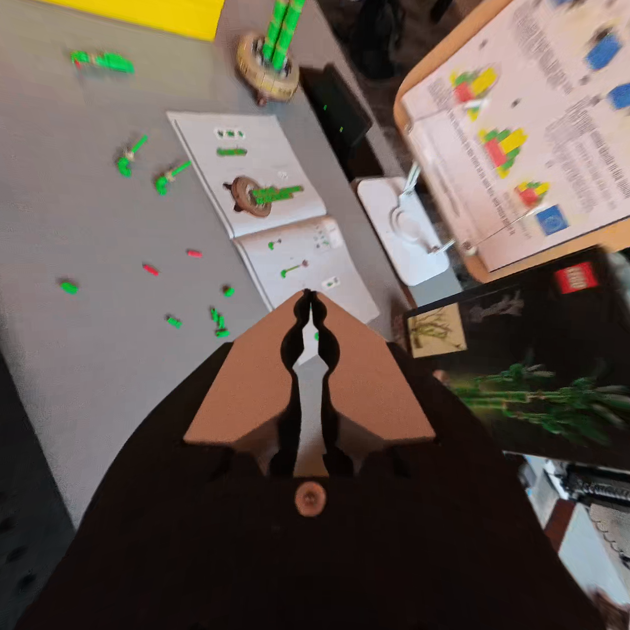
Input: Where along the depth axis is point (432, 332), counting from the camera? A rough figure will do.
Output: Relative to the camera, point (432, 332) sits at a depth of 38 centimeters.
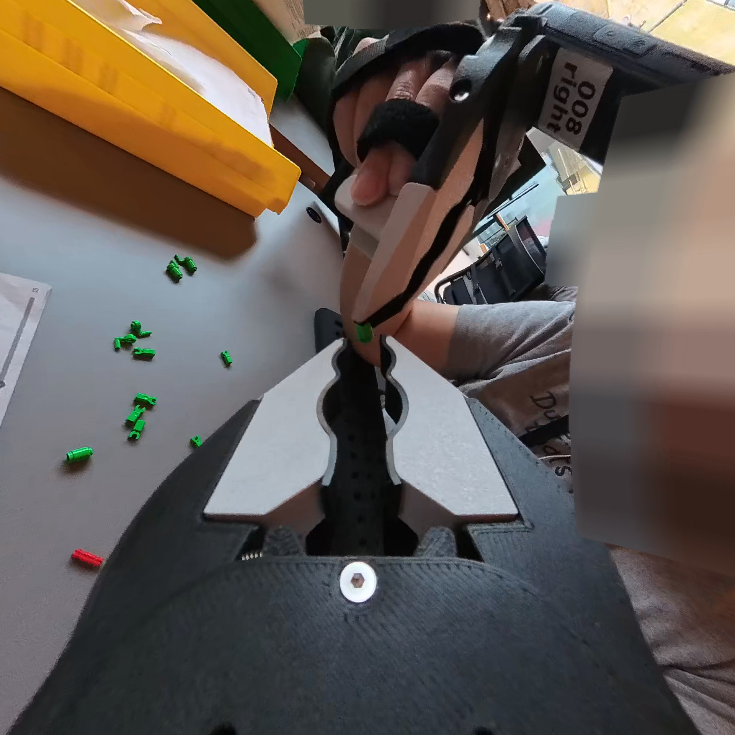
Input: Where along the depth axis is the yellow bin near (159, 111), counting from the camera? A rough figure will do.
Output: Relative to the camera, the yellow bin near (159, 111) sits at a depth of 31 centimeters.
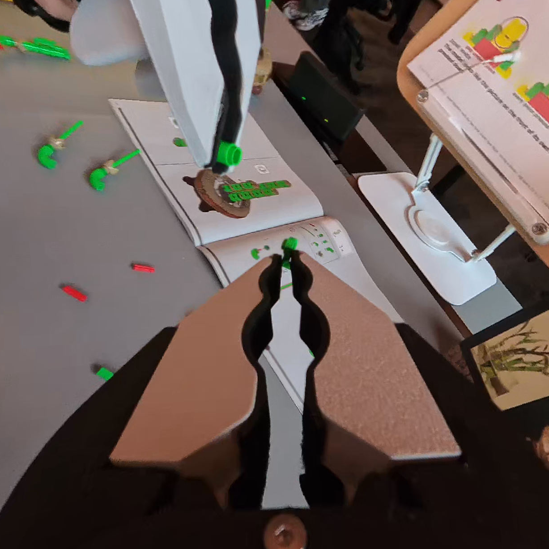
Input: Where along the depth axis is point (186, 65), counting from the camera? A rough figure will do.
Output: Relative to the camera, point (186, 65) sits at a depth of 12 centimeters.
